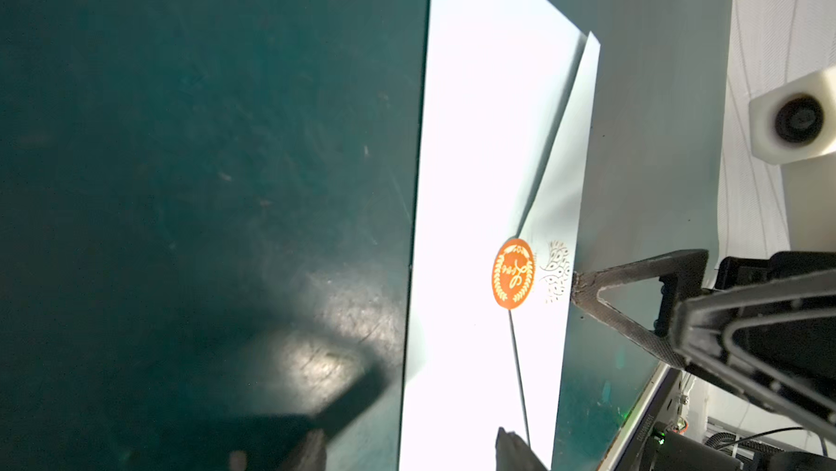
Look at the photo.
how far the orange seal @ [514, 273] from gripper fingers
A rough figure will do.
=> 9 centimeters
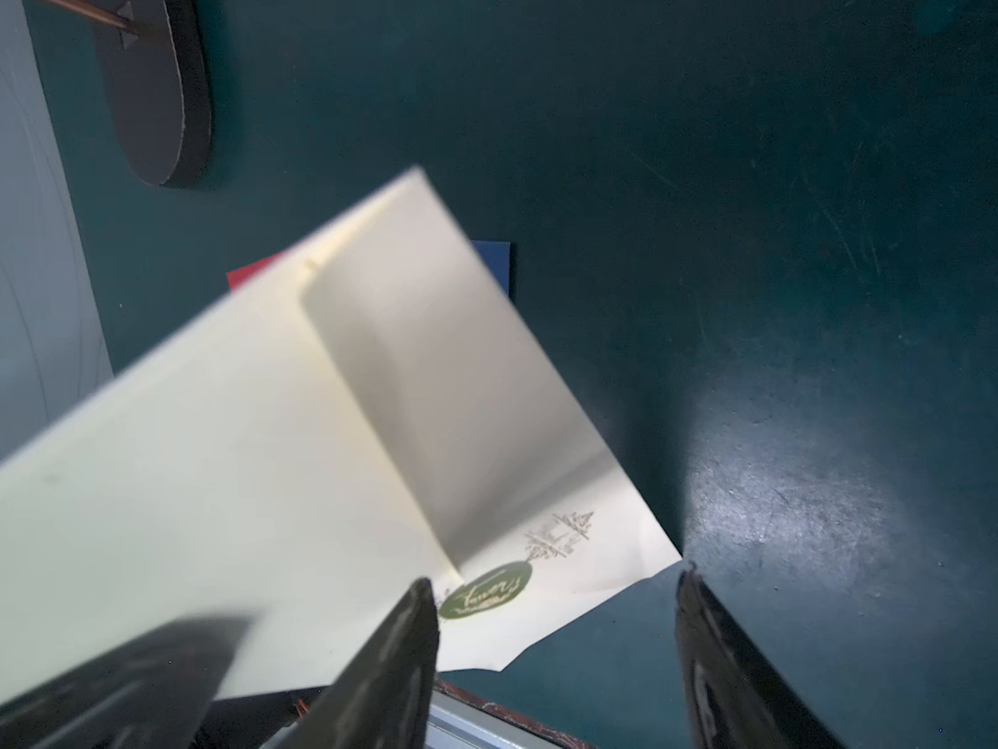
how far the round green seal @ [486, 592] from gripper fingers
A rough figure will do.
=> 5 centimeters
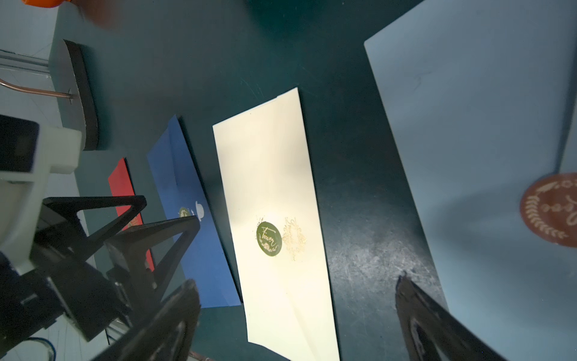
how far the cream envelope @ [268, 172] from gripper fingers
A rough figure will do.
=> 10 centimeters
